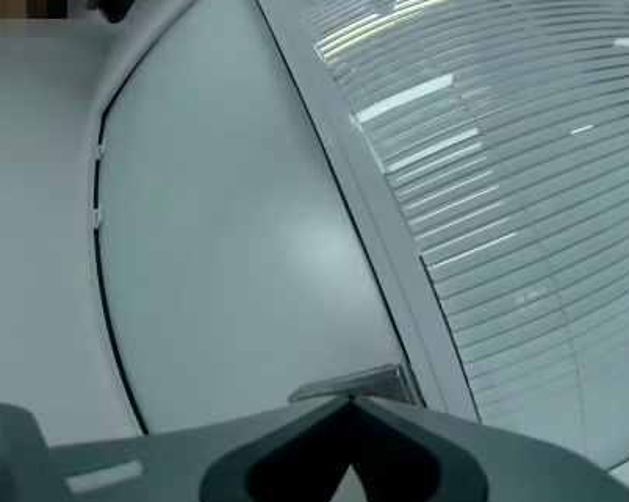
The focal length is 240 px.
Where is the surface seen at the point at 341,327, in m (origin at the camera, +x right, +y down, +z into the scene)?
(0.038, 0.109, 0.322)

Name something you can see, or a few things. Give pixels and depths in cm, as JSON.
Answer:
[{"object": "handle plate", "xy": [373, 387], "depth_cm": 26.5}]

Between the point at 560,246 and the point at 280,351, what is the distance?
42.3 cm

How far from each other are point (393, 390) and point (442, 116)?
14.25 inches

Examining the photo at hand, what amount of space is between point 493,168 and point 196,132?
56.6cm

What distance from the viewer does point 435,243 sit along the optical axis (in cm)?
26.1

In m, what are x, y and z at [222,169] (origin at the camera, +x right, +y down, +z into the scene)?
(-0.175, -0.156, 0.443)

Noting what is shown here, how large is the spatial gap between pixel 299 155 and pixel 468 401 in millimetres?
423

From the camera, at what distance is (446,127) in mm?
264

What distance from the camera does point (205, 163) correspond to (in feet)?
1.535

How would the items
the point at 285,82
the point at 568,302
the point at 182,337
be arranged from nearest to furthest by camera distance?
the point at 568,302, the point at 285,82, the point at 182,337

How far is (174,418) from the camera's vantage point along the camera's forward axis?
504mm

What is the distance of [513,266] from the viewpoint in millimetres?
217

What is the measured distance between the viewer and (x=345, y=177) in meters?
0.310

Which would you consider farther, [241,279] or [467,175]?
[241,279]

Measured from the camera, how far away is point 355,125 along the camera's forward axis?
31.5cm

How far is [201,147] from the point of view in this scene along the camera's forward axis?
48.0 centimetres
